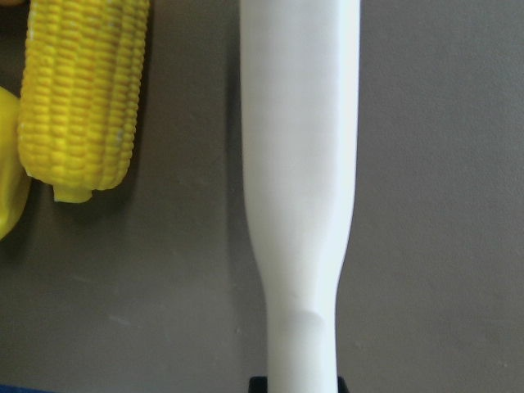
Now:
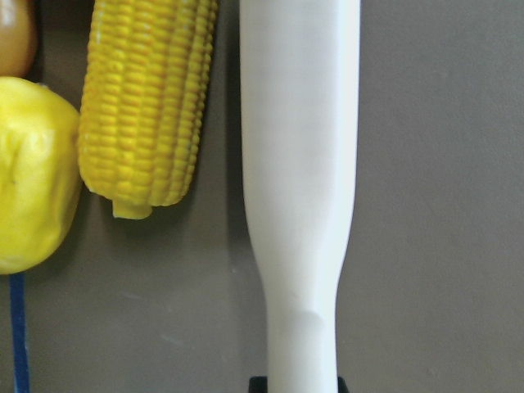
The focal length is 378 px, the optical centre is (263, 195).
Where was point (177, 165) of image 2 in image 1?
[108, 151]
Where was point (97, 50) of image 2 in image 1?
[31, 46]
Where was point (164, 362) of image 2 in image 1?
[112, 342]
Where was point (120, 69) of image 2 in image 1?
[51, 62]
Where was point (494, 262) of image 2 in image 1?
[412, 240]
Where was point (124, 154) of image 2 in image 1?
[57, 140]
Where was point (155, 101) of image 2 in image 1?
[85, 92]
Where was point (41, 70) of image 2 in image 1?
out of view
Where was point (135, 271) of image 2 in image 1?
[83, 255]
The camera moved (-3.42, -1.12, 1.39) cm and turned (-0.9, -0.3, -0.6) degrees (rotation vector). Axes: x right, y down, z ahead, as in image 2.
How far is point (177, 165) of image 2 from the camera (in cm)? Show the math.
Match in image 1: (108, 151)
Lens distortion: small
Without the rotation = (108, 151) rotated by (0.9, 0.3, 0.6) degrees = (111, 143)
Disparity in x = 111 - 177 = -66 px
Pixels from centre = 111 - 263 = -152 px
Depth = (focal length × move right - pixels from centre × move ahead) / disparity = (378 × (-3.42) - (-152) × 1.39) / (-66) = (-1292.76 - (-211.28)) / (-66) = -1081.48 / (-66) = 16.4 cm
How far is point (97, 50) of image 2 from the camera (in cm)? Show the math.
Match in image 1: (31, 46)
Lens distortion: small
Without the rotation = (31, 46) rotated by (0.9, 0.3, 0.6) degrees = (34, 37)
Disparity in x = 34 - 97 = -63 px
Pixels from centre = 34 - 263 = -229 px
Depth = (focal length × move right - pixels from centre × move ahead) / disparity = (378 × (-3.42) - (-229) × 1.39) / (-63) = (-1292.76 - (-318.31)) / (-63) = -974.45 / (-63) = 15.5 cm
